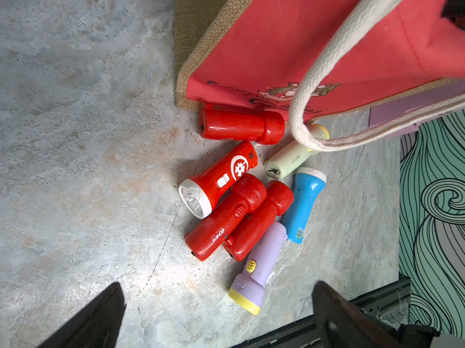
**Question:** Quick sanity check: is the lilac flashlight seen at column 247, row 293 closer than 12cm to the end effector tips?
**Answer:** No.

